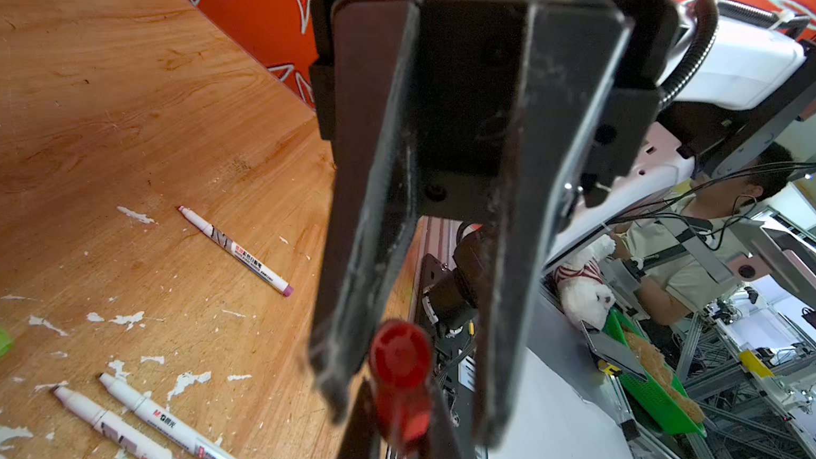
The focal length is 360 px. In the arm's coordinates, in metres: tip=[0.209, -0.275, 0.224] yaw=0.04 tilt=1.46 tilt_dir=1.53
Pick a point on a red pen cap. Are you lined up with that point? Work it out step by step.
Red pen cap: pixel (399, 373)
Spot straight below the gripper: below the image
Error right in the image ≈ -0.015 m
Error up in the image ≈ -0.009 m, after correcting for the viewing angle (in raw pixels, the point is above the landing spot)
Image right, in the arm's axes = (cos(yaw), sin(yaw)) = (cos(0.04), sin(0.04)) = (0.999, 0.040)
Image up, in the arm's axes = (-sin(yaw), cos(yaw)) = (-0.040, 0.999)
Move = error right × image right + error up × image up = -0.015 × (0.999, 0.040) + (-0.009) × (-0.040, 0.999) = (-0.015, -0.010) m
New position = tip + move = (0.209, -0.275) + (-0.015, -0.010) = (0.194, -0.285) m
Distance to move = √((-0.015)² + (-0.010)²) = 0.018 m
Lined up (within 0.02 m)? 0.018 < 0.02, so yes
